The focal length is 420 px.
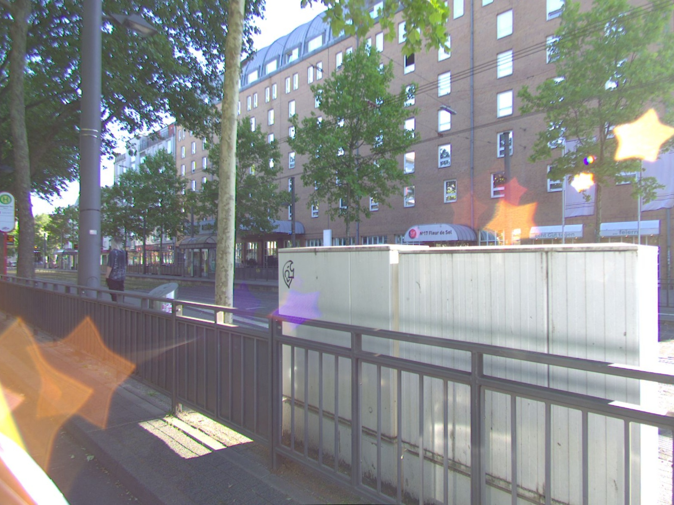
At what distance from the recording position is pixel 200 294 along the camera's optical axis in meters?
21.6

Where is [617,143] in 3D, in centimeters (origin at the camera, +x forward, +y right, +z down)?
(1219, 835, -316)

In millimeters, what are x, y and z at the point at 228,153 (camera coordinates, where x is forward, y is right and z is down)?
(4261, -1093, -969)

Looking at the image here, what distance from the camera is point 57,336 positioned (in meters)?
6.59

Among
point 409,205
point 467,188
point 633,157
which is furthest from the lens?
point 409,205

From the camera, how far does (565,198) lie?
2189cm

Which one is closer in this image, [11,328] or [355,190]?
[11,328]

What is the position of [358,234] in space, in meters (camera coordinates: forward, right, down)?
(38.70, 1.97, -1.60)

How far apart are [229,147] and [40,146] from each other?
22.8 metres

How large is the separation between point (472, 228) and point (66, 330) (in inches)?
1104

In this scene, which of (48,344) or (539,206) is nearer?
(48,344)

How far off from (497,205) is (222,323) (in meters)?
24.4

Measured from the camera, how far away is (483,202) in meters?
30.0

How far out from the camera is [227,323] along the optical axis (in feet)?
31.9

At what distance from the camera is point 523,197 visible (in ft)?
91.6

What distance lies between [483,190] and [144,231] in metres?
33.1

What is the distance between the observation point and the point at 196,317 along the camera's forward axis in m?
10.6

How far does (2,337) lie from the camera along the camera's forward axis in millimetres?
7748

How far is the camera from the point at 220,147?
431cm

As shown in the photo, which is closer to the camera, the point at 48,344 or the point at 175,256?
the point at 48,344

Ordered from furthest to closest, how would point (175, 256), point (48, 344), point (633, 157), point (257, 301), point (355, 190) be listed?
point (175, 256) → point (355, 190) → point (257, 301) → point (633, 157) → point (48, 344)

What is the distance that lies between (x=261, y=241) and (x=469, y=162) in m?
27.0

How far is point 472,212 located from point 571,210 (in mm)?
9233
